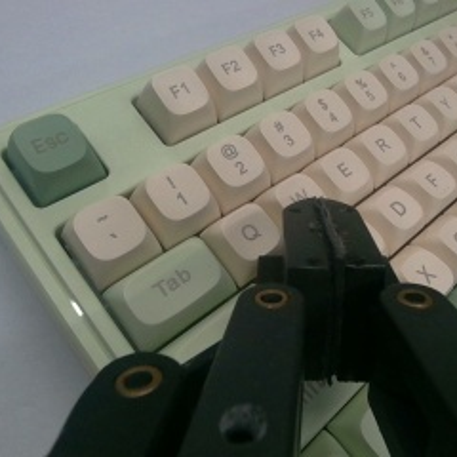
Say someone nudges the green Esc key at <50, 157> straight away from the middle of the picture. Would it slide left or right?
Left.

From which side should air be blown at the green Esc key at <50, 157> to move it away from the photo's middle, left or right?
Right.

